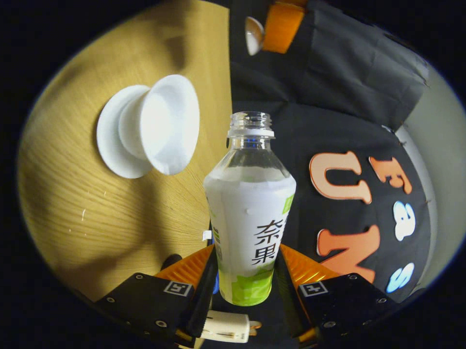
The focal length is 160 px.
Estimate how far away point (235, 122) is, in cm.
9.2
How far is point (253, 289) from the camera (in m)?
0.102
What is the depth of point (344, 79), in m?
0.577
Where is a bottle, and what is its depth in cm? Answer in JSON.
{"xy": [249, 183], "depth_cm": 7.8}
